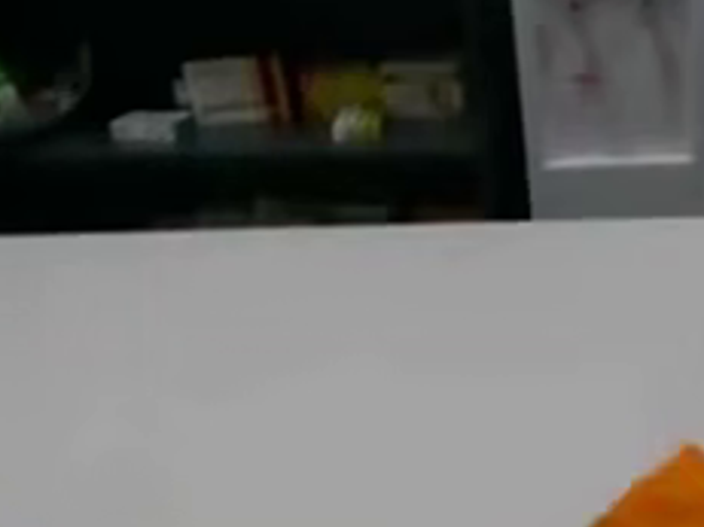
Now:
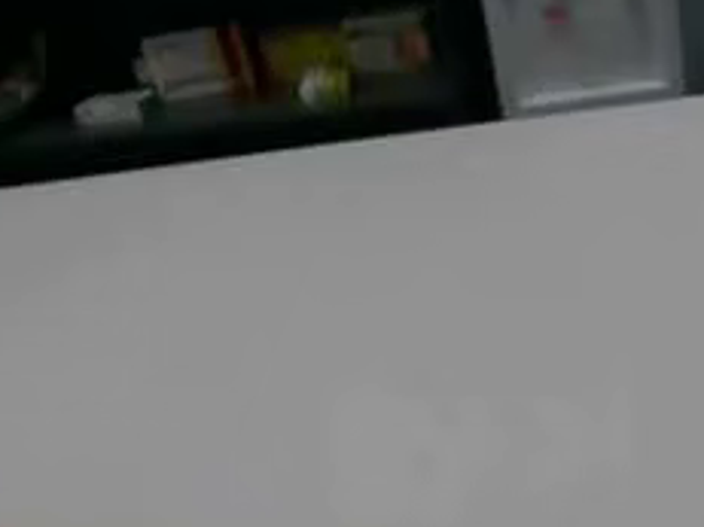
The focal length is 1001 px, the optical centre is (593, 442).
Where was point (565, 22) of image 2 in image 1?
[597, 89]
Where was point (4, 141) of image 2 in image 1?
[42, 147]
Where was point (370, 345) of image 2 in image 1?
[343, 462]
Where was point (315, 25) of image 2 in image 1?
[353, 66]
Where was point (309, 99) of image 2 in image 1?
[340, 137]
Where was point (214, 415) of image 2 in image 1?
[179, 523]
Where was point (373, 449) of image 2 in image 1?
out of view
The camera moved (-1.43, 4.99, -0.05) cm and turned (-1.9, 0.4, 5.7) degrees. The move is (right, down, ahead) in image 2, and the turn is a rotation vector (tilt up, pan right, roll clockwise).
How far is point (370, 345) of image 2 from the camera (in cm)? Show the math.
Same point in image 1: (343, 462)
Lens distortion: small
With the camera's turn undone = (343, 462) rotated by (1.9, -0.4, -5.7) degrees = (337, 454)
Disparity in y = 454 - 345 = 109 px
Pixels from centre = 454 - 442 = 12 px
Depth = (focal length * move down - pixels from centre * move ahead) / disparity = (1001 * 4.99 - 12 * (-0.05)) / 109 = (4994.99 - (-0.6)) / 109 = 4995.59 / 109 = 45.8 cm
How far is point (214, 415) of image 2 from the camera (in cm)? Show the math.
Same point in image 1: (179, 523)
Lens distortion: small
With the camera's turn undone = (179, 523) rotated by (1.9, -0.4, -5.7) degrees = (180, 531)
Disparity in y = 531 - 415 = 116 px
Pixels from centre = 531 - 442 = 89 px
Depth = (focal length * move down - pixels from centre * move ahead) / disparity = (1001 * 4.99 - 89 * (-0.05)) / 116 = (4994.99 - (-4.45)) / 116 = 4999.44 / 116 = 43.1 cm
